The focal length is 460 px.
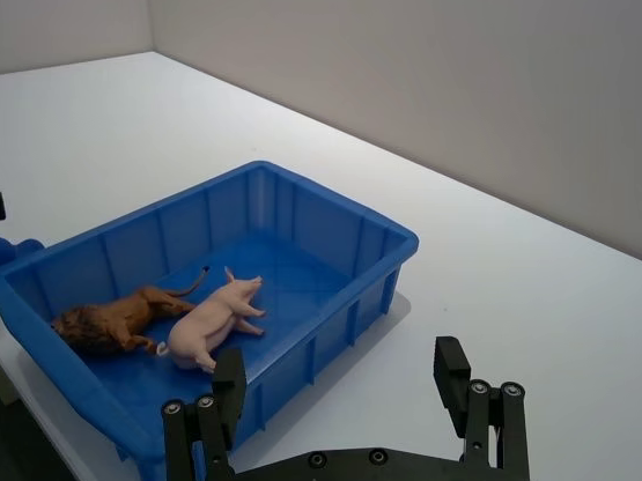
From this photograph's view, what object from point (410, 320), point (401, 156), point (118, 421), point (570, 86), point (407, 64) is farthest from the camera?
point (401, 156)

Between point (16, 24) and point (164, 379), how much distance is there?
0.721 metres

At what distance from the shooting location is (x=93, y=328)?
30.7cm

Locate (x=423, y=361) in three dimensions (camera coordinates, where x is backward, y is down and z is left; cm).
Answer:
(-34.8, 9.3, -7.9)

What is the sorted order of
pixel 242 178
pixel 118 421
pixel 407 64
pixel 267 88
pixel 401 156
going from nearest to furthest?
pixel 118 421, pixel 242 178, pixel 407 64, pixel 401 156, pixel 267 88

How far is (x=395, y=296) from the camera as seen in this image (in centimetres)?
40.3

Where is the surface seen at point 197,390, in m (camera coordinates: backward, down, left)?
(-0.310, 0.102, 0.084)

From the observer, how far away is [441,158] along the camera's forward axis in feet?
1.970

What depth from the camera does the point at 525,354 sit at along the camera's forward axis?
360mm

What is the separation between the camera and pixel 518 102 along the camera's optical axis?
504 mm

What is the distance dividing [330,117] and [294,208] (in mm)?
319

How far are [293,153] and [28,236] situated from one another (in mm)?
319

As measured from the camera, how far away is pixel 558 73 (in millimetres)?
465

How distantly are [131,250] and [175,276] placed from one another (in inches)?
2.02

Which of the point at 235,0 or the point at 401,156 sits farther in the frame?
the point at 235,0

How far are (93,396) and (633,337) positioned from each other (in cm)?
40.9

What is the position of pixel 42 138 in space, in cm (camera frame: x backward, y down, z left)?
(-58.8, -13.3, 36.0)

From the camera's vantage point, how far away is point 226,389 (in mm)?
156

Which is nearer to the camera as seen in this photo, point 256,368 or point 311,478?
point 311,478

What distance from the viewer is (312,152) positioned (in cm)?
61.7

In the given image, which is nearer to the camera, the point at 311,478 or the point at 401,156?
the point at 311,478

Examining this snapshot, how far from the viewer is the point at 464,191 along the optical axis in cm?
56.5

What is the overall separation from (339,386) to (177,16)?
790mm
